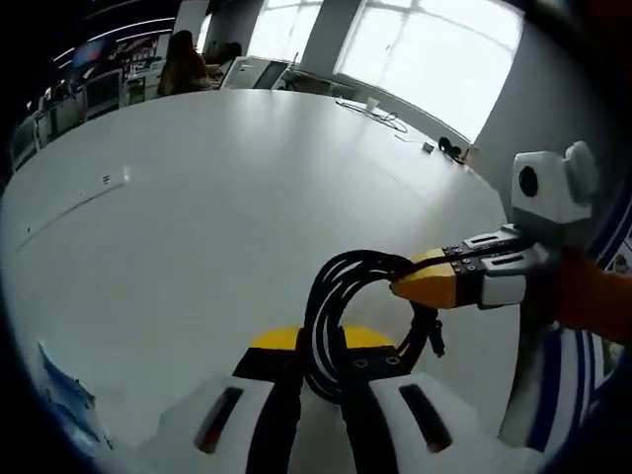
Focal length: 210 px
> Which of the two, the white table seen at (247, 197) or the point at (379, 386), is further from the camera?
It would be the white table seen at (247, 197).
> In this image, which is closer: the point at (257, 317) or the point at (393, 86)?
The point at (257, 317).
> What's the camera's distance to the point at (464, 305)? Use cm. Round it.
11 cm.
> Between the point at (330, 225) and the white table seen at (247, 197), how far is it? Use cm. Round it.
The distance is about 10 cm.
